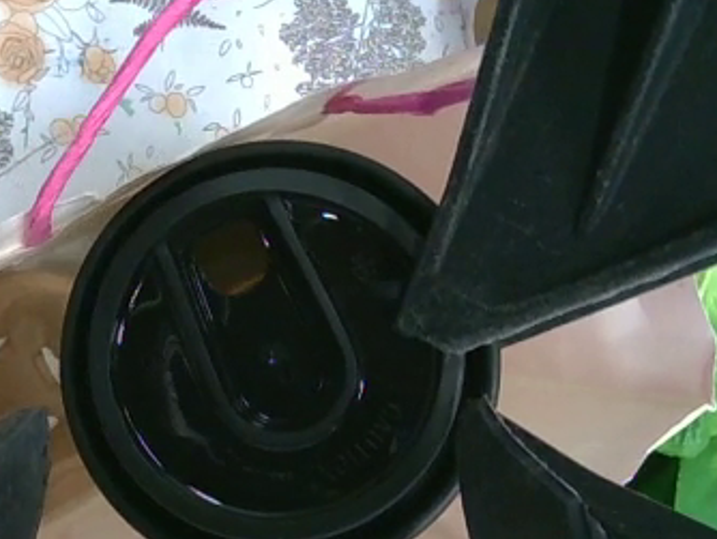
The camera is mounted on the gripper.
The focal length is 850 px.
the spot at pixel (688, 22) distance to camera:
12.5 centimetres.
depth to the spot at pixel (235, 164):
17.1 centimetres.
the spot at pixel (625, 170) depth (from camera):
13.5 centimetres.
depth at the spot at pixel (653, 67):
12.6 centimetres.
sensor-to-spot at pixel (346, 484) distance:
16.5 centimetres.
